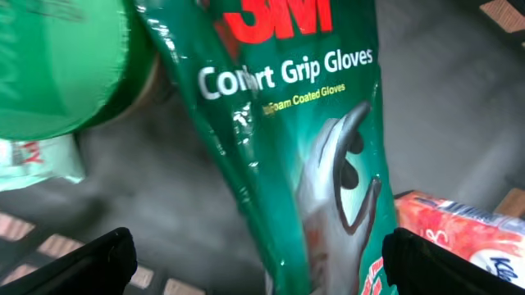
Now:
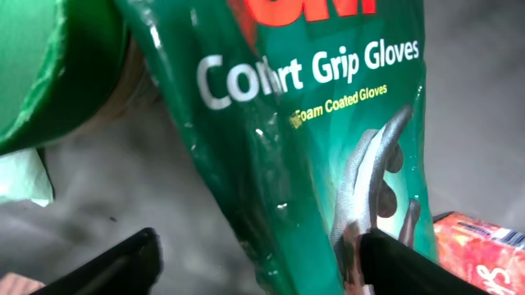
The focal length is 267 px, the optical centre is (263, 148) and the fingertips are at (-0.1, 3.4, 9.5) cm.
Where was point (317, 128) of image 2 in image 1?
[287, 116]
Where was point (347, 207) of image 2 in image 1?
[313, 176]
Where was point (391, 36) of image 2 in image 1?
[347, 46]
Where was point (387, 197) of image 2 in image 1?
[349, 172]
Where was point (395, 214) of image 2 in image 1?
[358, 187]
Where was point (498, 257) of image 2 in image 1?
[440, 221]
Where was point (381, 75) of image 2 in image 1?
[339, 77]
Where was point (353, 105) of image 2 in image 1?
[316, 99]
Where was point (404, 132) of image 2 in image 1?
[364, 122]
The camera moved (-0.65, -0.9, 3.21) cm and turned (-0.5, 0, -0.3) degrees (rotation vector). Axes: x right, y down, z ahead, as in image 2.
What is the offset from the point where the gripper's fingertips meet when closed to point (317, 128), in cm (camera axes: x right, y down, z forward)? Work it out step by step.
Match in image 1: (287, 116)
Lens distortion: small
Without the rotation = (287, 116) rotated by (0.5, 0, 0.3) degrees = (287, 114)
Shift in x = 287 - 317 = -30 px
Pixels from centre = 287 - 263 = 24 px
Depth = (focal length * move right - pixels from centre * move ahead) / shift = (267 * (-0.65) - 24 * 3.21) / (-30) = (-173.55 - 77.04) / (-30) = -250.59 / (-30) = 8.4 cm
Right of the camera = (x - centre x) * depth / focal length = (317 - 263) * 8.4 / 267 = 1.7 cm
Down from the camera = (y - centre y) * depth / focal length = (128 - 148) * 8.4 / 267 = -0.6 cm
Offset = (right, down, depth) - fingertips = (1.7, -0.6, 8.4) - (-0.1, 3.4, 9.5) = (1.8, -4.0, -1.1) cm
Is that point where the fingertips would close? no
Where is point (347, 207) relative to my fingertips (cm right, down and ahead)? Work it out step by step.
Match in image 1: (313, 176)
Lens distortion: small
Without the rotation = (313, 176) rotated by (0.5, 0, 0.3) degrees = (313, 174)
Shift in x = 313 - 347 = -34 px
Pixels from centre = 313 - 263 = 50 px
Depth = (focal length * move right - pixels from centre * move ahead) / shift = (267 * (-0.65) - 50 * 3.21) / (-34) = (-173.55 - 160.5) / (-34) = -334.05 / (-34) = 9.8 cm
Right of the camera = (x - centre x) * depth / focal length = (347 - 263) * 9.8 / 267 = 3.1 cm
Down from the camera = (y - centre y) * depth / focal length = (207 - 148) * 9.8 / 267 = 2.2 cm
Offset = (right, down, depth) - fingertips = (3.1, 2.2, 9.8) - (-0.1, 3.4, 9.5) = (3.2, -1.2, 0.3) cm
Is that point where the fingertips would close? maybe
